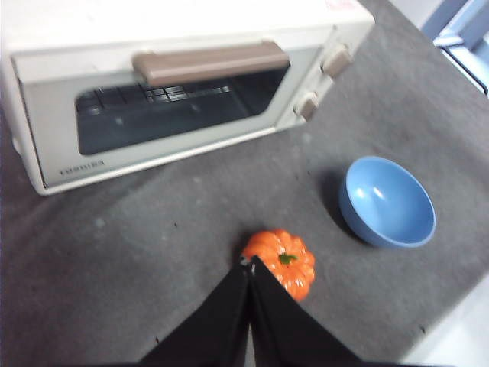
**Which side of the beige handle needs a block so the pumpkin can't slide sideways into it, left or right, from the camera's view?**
right

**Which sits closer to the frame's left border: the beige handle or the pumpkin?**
the beige handle

